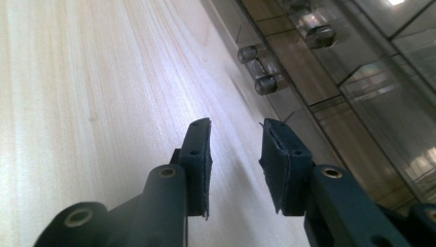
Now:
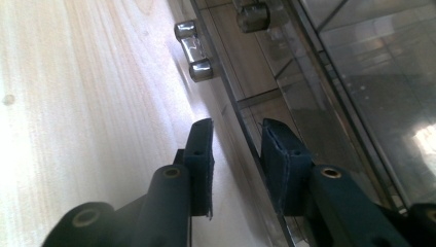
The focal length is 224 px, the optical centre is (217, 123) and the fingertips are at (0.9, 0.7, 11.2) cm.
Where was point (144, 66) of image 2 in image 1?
[207, 85]
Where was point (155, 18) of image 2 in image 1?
[212, 47]
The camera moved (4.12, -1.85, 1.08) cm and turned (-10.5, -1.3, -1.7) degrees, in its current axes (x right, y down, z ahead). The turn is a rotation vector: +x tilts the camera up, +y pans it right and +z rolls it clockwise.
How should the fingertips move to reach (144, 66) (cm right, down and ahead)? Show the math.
In image 1: (207, 85)
Lens distortion: small
Corrected for the turn = (207, 85) rotated by (10.5, 1.3, 1.7) degrees = (214, 41)
Shift in x = 214 - 144 = 70 px
Pixels from centre = 214 - 217 = -3 px
Depth = (focal length * move right - pixels from centre * move ahead) / shift = (224 * 4.12 - (-3) * 1.08) / 70 = (922.88 - (-3.24)) / 70 = 926.12 / 70 = 13.2 cm
Right of the camera = (x - centre x) * depth / focal length = (144 - 217) * 13.2 / 224 = -4.3 cm
Down from the camera = (y - centre y) * depth / focal length = (66 - 123) * 13.2 / 224 = -3.4 cm
From the fingertips = (right, down, depth) - fingertips = (-4.3, -3.4, 13.2) - (0.9, 0.7, 11.2) = (-5.2, -4.1, 2.0) cm
Between the fingers? no
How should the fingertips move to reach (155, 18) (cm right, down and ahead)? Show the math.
In image 1: (212, 47)
Lens distortion: small
Corrected for the turn = (212, 47) rotated by (10.5, 1.3, 1.7) degrees = (220, -2)
Shift in x = 220 - 155 = 65 px
Pixels from centre = 220 - 217 = 3 px
Depth = (focal length * move right - pixels from centre * move ahead) / shift = (224 * 4.12 - 3 * 1.08) / 65 = (922.88 - 3.24) / 65 = 919.64 / 65 = 14.1 cm
Right of the camera = (x - centre x) * depth / focal length = (155 - 217) * 14.1 / 224 = -3.9 cm
Down from the camera = (y - centre y) * depth / focal length = (18 - 123) * 14.1 / 224 = -6.6 cm
From the fingertips = (right, down, depth) - fingertips = (-3.9, -6.6, 14.1) - (0.9, 0.7, 11.2) = (-4.8, -7.3, 2.9) cm
Between the fingers? no
